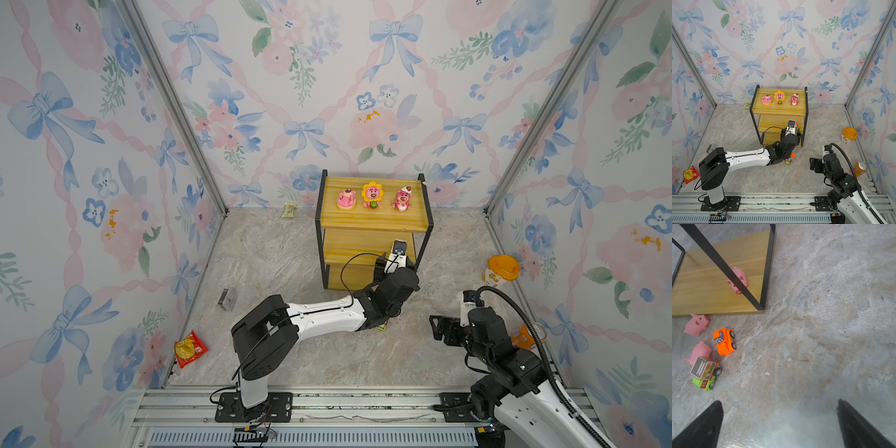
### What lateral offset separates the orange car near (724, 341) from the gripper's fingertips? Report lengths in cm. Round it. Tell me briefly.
About 9 cm to the left, I think.

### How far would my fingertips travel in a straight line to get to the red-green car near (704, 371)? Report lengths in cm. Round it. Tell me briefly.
About 17 cm.

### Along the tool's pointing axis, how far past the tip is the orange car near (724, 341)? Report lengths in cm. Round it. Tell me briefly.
Roughly 14 cm.

